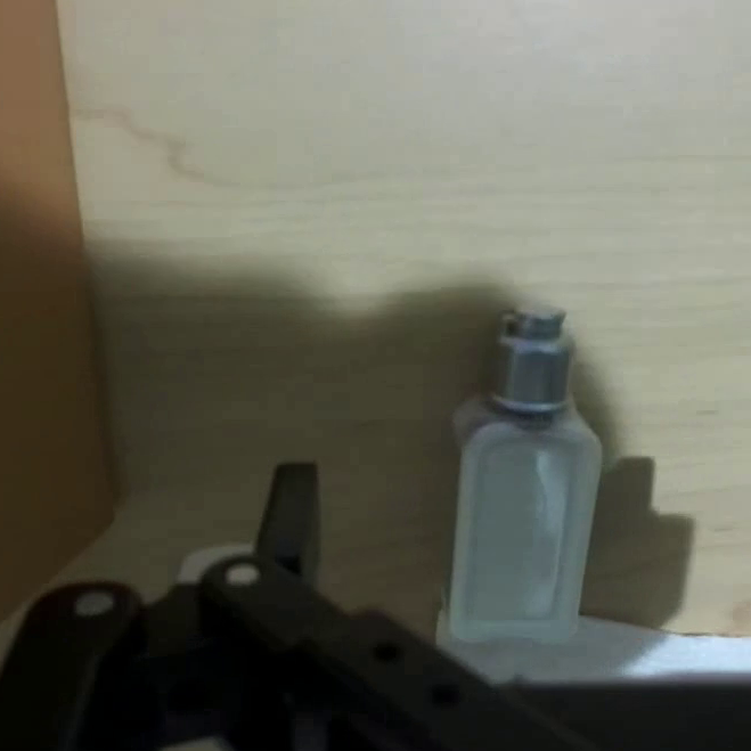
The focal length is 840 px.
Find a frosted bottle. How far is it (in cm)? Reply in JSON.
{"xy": [517, 535], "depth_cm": 18.5}
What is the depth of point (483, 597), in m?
0.192
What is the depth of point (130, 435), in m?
0.198
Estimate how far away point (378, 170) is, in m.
0.178
